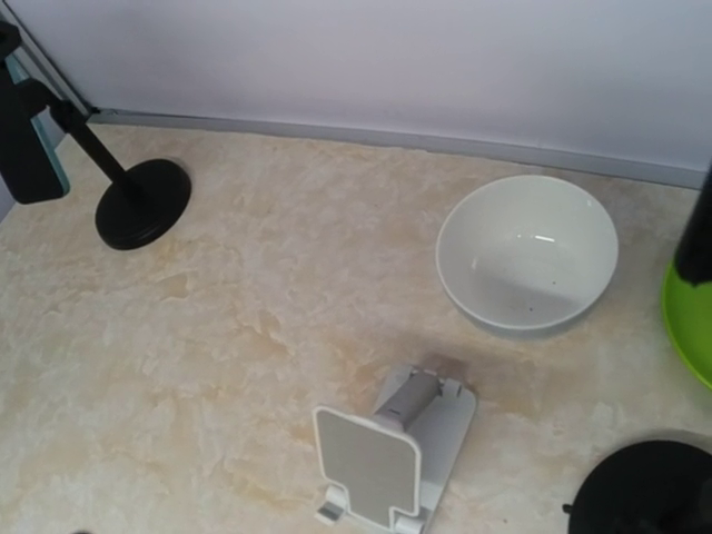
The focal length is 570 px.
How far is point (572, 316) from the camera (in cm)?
32.2
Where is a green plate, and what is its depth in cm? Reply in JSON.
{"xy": [685, 303], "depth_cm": 35.8}
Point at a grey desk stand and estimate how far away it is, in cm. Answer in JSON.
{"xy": [386, 462], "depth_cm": 29.5}
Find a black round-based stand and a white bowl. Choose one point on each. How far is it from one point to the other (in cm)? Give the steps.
Black round-based stand: at (139, 208), depth: about 56.2 cm
White bowl: at (527, 247), depth: about 40.3 cm
Gap across the image: about 34.9 cm
Depth gap = 56.2 - 40.3 = 15.9 cm
Straight-line distance = sqrt(gap across the image^2 + depth gap^2) = sqrt(34.9^2 + 15.9^2) = 38.4 cm
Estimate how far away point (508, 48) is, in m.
0.423
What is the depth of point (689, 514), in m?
0.284
